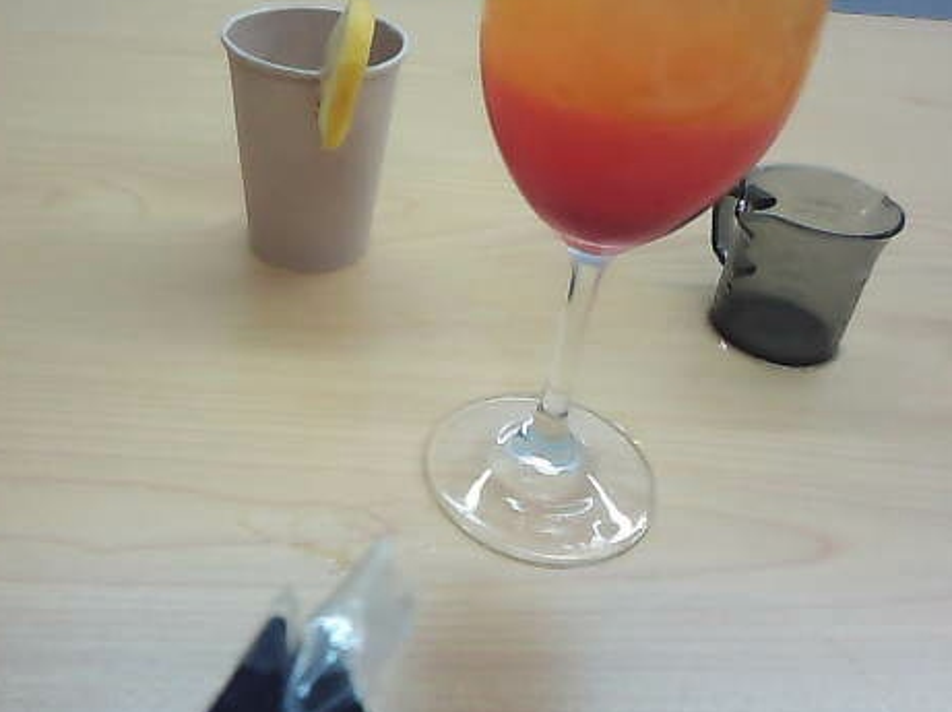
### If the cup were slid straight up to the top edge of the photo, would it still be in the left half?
Yes.

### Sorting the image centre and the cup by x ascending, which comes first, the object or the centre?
The object.

